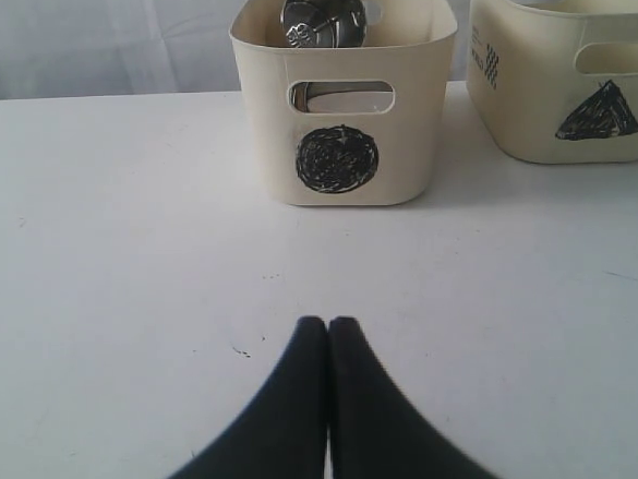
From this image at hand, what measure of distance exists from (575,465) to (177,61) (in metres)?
0.68

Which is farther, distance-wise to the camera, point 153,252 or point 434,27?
point 434,27

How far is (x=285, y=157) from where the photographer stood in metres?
0.43

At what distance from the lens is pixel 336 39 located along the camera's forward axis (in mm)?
479

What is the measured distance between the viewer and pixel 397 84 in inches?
15.12

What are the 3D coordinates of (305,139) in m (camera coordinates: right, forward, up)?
(-0.010, 0.420, 0.079)

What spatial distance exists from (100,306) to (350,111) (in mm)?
234

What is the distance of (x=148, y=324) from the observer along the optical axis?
36.8 centimetres

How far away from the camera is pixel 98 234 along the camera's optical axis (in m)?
0.46

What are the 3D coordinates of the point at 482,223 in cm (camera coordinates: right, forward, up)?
(13.5, 44.3, 1.4)

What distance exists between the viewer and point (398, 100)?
0.39m

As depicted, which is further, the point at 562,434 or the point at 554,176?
the point at 554,176

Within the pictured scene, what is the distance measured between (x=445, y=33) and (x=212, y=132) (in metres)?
0.28

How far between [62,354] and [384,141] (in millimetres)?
271

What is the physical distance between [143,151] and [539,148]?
0.40 meters

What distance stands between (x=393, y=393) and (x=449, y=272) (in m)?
0.32

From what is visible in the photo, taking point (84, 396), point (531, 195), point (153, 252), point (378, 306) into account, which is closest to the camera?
point (84, 396)

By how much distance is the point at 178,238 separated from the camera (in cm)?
44.6

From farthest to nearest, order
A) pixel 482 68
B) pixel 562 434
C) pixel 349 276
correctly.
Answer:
pixel 482 68 > pixel 349 276 > pixel 562 434

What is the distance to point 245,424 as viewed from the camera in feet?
0.25

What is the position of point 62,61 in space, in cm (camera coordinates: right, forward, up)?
(-35.8, 74.7, 24.9)

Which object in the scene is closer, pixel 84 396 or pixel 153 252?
pixel 84 396

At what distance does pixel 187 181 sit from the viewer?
51.9 centimetres
